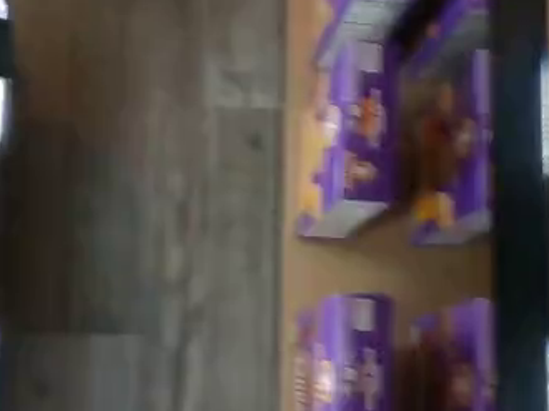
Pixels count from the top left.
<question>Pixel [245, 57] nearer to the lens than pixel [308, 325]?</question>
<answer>nope</answer>
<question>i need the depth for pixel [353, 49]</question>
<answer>83.3cm</answer>
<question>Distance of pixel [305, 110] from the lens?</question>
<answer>103.0cm</answer>
